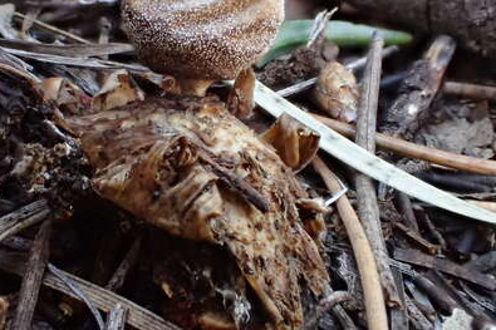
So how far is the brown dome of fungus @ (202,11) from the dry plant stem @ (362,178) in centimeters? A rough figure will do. 2
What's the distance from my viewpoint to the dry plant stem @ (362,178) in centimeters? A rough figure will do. 9
